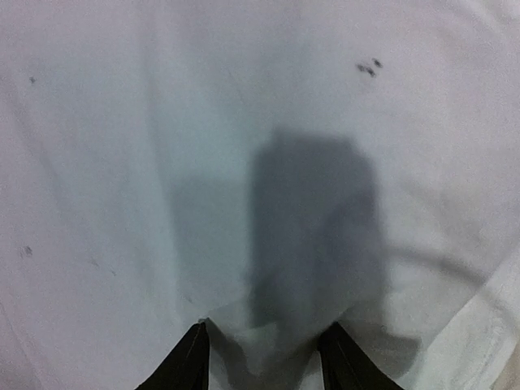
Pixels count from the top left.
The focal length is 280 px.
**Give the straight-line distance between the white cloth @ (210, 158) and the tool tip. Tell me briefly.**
The fingertips are 6.6 cm from the white cloth @ (210, 158).

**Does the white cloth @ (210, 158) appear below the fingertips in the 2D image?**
No.

